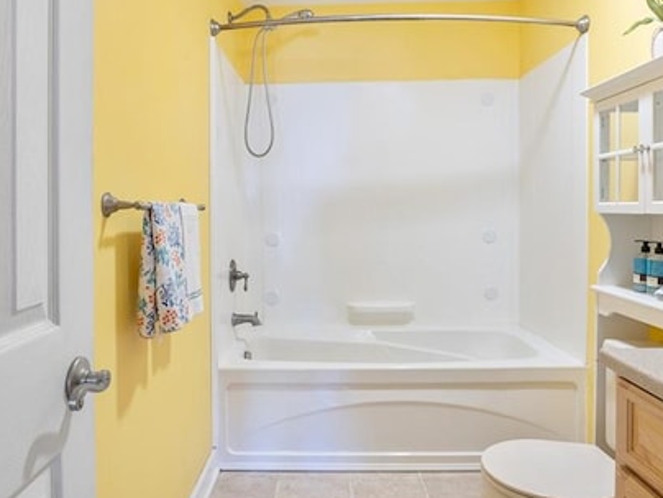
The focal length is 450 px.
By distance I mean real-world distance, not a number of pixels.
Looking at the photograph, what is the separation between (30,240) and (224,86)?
1937 millimetres

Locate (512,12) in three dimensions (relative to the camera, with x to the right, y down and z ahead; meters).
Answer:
(1.15, -1.51, 2.79)

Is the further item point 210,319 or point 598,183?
point 210,319

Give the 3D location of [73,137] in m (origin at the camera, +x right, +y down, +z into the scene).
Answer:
(-0.41, -0.18, 0.67)

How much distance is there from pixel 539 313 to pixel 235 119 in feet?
6.88

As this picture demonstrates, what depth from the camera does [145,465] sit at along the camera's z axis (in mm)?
1399

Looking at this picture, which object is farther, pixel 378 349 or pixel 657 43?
pixel 378 349

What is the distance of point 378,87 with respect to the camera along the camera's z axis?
9.58ft

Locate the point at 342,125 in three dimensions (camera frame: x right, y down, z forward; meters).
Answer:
(0.07, -0.83, 2.94)

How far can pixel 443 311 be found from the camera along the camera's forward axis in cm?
301

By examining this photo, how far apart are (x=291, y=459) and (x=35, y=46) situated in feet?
6.89

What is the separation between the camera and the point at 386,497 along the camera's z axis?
206 cm

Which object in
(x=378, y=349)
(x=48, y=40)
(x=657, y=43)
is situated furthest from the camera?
(x=378, y=349)

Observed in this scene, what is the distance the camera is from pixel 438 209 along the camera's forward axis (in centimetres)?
298

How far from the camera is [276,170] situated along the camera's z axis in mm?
2956

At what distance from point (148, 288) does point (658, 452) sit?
1.23 m

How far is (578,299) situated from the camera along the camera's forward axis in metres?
2.28

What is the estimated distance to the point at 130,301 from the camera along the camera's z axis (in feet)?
4.22

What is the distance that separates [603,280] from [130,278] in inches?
65.0

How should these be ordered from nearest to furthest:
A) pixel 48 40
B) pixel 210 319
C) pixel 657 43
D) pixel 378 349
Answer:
pixel 48 40, pixel 657 43, pixel 210 319, pixel 378 349

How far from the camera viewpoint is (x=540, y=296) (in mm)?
2658

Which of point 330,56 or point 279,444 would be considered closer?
point 279,444

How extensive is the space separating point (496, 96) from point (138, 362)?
2.63 meters
